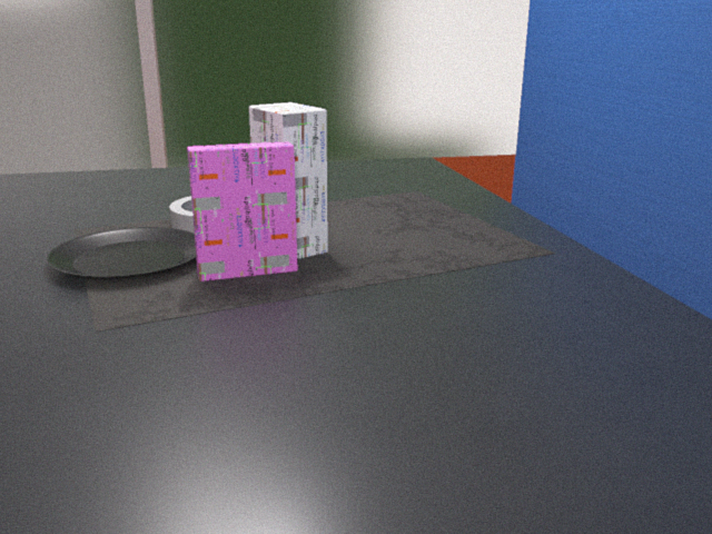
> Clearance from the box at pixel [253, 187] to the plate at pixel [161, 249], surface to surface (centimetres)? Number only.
1.0
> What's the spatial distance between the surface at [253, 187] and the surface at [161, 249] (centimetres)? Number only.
14.5
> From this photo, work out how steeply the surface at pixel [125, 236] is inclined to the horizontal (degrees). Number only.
21
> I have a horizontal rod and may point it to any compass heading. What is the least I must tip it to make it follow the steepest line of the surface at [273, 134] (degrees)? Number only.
90
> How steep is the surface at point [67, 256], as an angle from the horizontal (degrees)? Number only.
21
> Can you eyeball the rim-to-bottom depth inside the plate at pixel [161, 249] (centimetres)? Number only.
0.8
